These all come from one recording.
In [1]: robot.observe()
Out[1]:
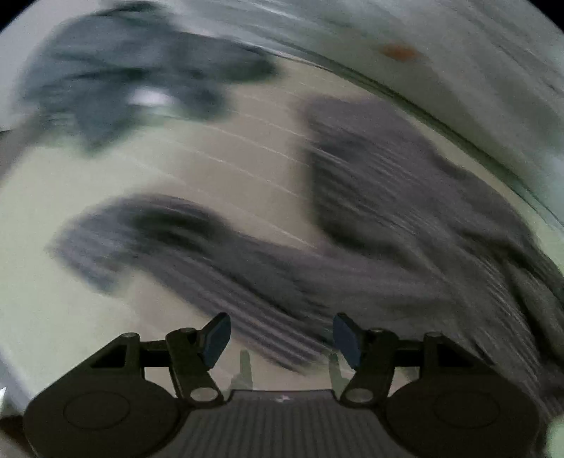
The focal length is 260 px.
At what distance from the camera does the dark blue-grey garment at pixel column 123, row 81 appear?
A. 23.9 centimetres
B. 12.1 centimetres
A
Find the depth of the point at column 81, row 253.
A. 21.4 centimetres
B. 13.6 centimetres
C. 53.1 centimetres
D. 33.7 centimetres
A
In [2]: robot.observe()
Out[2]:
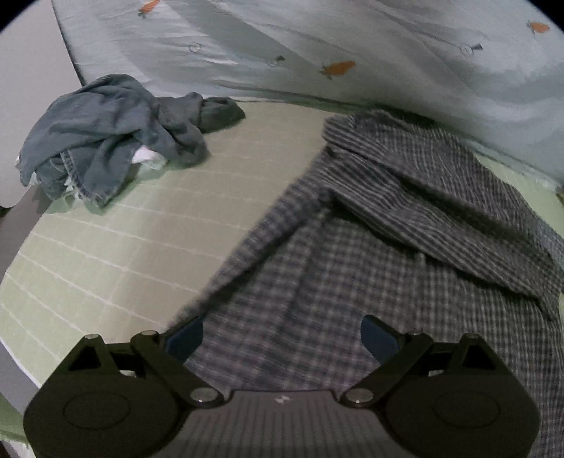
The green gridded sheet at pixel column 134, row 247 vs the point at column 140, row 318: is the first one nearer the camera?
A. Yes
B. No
B
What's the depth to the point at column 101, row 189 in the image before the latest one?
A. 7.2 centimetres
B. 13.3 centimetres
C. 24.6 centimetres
C
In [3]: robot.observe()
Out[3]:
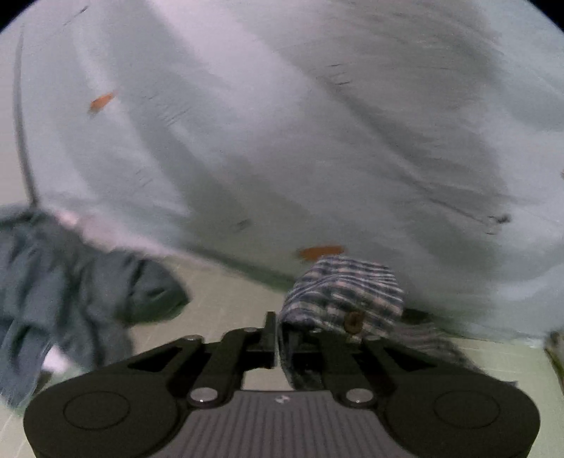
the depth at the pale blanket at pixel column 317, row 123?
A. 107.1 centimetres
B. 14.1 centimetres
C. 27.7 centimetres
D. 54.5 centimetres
C
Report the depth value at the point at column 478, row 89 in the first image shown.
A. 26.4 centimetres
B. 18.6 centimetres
A
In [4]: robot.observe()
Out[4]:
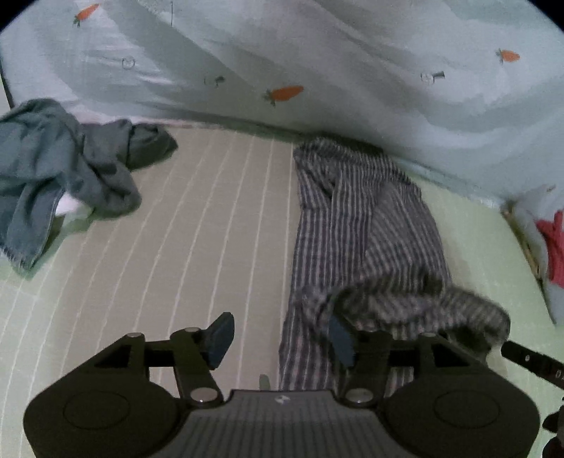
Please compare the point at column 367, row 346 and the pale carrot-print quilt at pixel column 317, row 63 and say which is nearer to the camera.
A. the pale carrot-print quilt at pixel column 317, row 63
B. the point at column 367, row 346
B
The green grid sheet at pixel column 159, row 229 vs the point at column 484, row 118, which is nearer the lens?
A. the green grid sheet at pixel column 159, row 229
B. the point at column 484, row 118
A
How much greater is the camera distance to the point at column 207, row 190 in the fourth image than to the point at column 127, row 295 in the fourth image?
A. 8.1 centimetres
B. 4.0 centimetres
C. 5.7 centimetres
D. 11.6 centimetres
D
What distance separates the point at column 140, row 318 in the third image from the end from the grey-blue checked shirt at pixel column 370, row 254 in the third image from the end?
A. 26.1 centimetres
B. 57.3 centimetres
A
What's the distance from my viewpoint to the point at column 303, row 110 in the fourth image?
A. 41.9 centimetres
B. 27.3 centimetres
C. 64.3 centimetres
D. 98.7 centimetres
A
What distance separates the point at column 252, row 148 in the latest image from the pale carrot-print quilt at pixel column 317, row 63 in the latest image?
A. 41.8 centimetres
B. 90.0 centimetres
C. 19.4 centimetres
C
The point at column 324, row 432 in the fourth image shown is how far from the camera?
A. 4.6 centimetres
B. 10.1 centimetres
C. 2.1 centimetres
A
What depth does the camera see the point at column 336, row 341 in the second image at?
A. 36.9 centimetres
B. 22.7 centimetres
B
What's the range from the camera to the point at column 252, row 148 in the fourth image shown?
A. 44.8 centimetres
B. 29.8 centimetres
A
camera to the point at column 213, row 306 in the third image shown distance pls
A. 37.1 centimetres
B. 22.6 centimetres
A
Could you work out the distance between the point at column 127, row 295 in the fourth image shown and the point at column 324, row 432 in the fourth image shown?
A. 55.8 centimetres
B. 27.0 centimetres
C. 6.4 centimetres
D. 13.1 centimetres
B
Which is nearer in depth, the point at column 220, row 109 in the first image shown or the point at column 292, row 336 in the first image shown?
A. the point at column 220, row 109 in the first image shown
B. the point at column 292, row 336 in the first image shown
B
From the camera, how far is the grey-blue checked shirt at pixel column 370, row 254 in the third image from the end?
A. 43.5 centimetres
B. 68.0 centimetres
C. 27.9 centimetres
C
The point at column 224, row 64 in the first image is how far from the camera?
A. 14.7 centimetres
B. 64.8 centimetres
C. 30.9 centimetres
C
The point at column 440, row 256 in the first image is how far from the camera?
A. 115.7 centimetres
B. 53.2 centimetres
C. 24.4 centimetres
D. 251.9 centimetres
C
